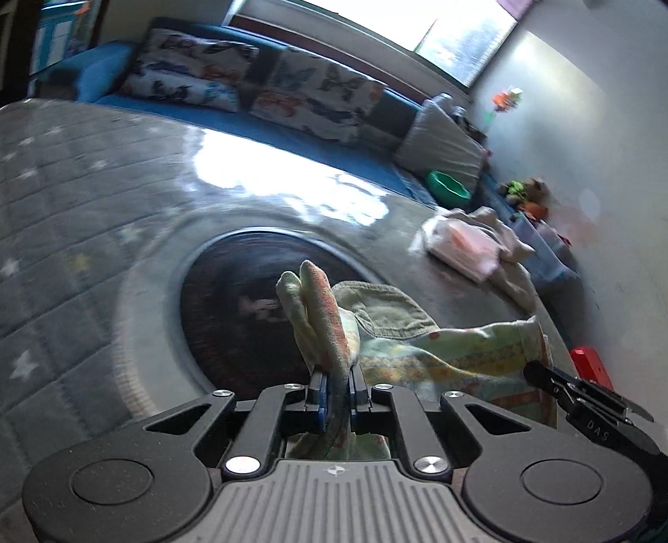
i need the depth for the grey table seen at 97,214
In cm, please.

approximately 26.3 cm

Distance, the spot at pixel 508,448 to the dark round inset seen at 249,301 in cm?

approximately 25.9 cm

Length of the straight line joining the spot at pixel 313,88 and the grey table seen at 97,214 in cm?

approximately 157.2 cm

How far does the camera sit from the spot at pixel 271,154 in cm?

approximately 50.6 cm

